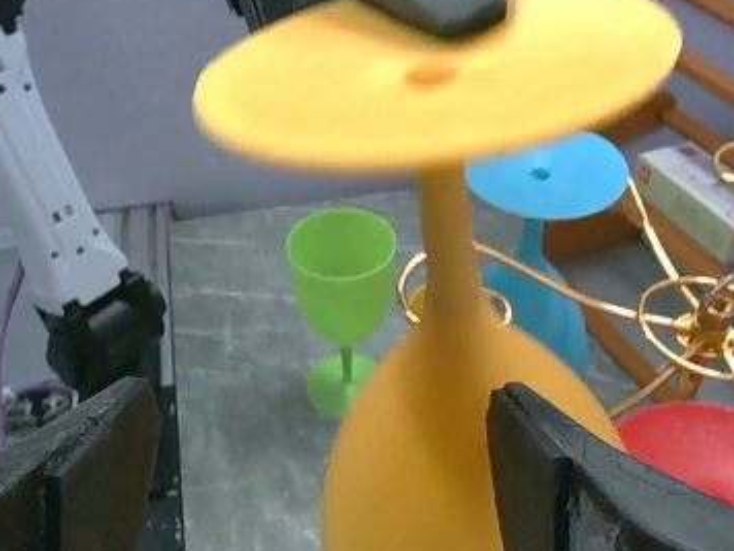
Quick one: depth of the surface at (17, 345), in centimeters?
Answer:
76.3
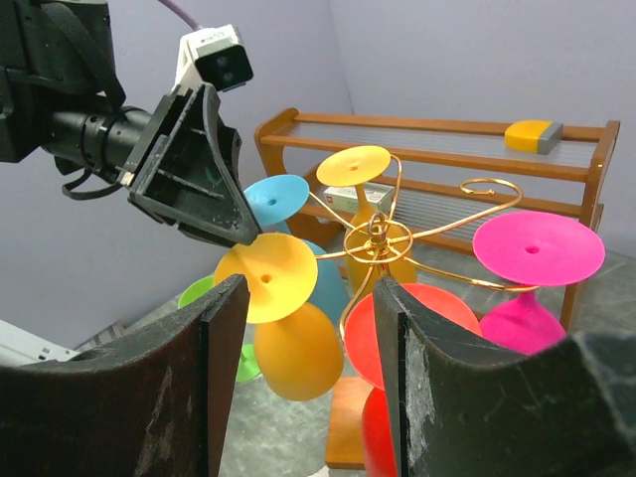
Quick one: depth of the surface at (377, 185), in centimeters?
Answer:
64.7
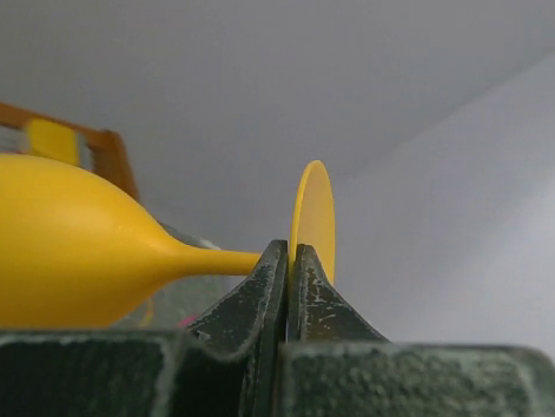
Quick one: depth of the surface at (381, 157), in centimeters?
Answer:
95.2
